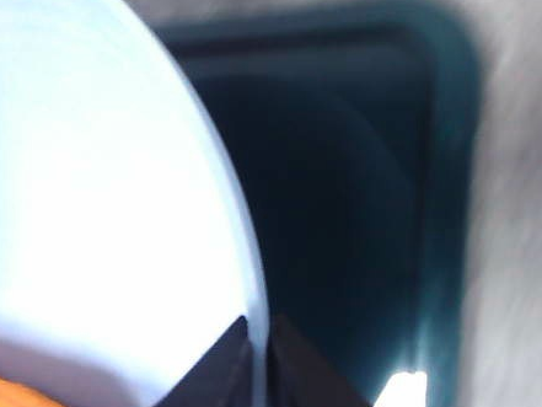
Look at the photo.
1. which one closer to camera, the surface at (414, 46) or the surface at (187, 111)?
the surface at (187, 111)
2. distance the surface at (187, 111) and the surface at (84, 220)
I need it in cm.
7.7 centimeters
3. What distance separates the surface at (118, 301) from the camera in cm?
16.6 centimeters
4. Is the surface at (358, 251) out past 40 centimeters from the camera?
no
